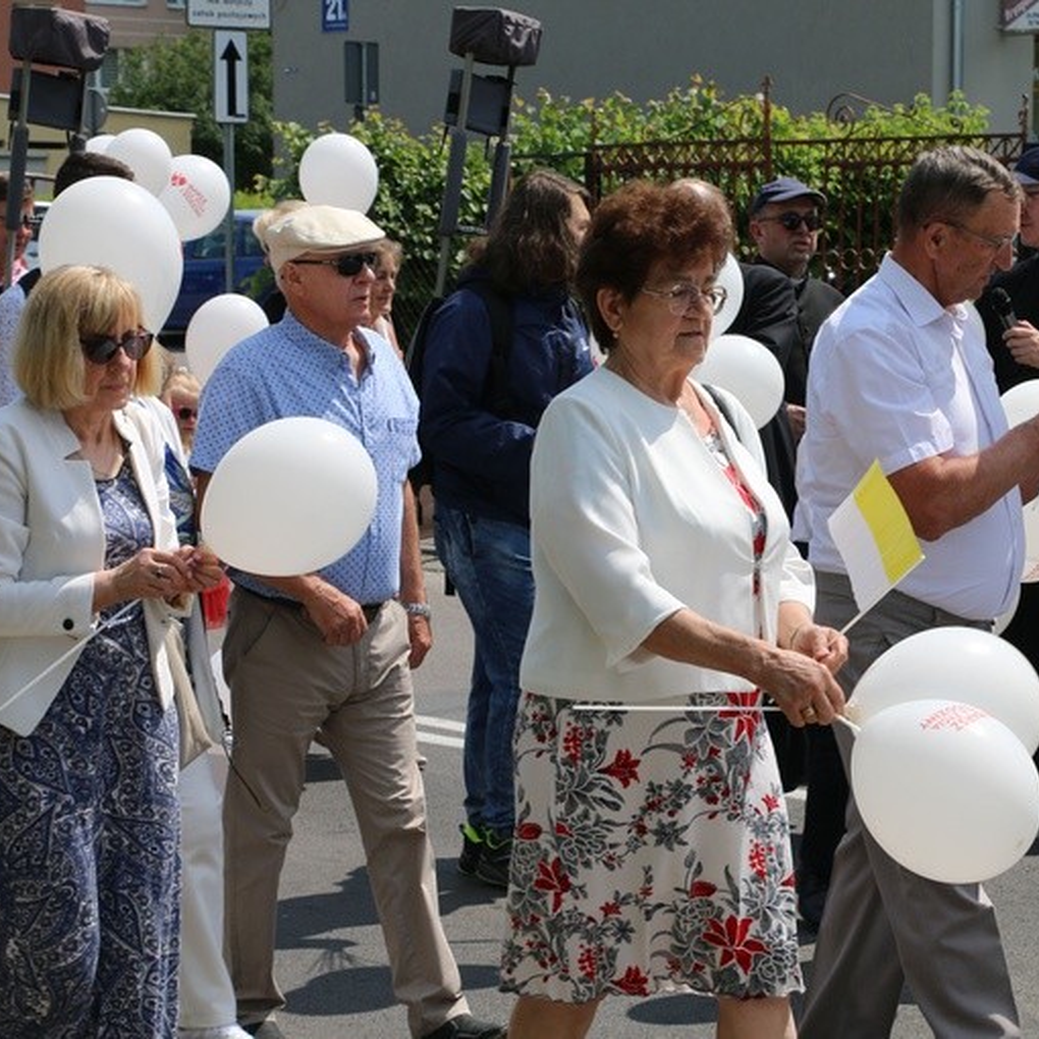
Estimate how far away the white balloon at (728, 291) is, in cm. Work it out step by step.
Opposite edges: (732, 253), (723, 334)
Actual span ≈ 25.9 cm
Span in the image = √((732 - 723)² + (334 - 253)²) = 81 px
Focal length ≈ 3550 px
Distance from the camera = focal length · actual span / span in the image = 3550 · 25.9 / 81 = 1135.1 cm
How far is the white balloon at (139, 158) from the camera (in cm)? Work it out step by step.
Opposite edges: (115, 135), (166, 188)
Actual span ≈ 33.2 cm
Span in the image = √((166 - 115)² + (188 - 135)²) = 74 px
Distance from the camera = focal length · actual span / span in the image = 3550 · 33.2 / 74 = 1592.7 cm
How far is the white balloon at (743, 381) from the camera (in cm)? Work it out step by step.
Opposite edges: (709, 345), (783, 404)
Actual span ≈ 28.5 cm
Span in the image = √((783 - 709)² + (404 - 345)²) = 95 px
Distance from the camera = focal length · actual span / span in the image = 3550 · 28.5 / 95 = 1065.0 cm
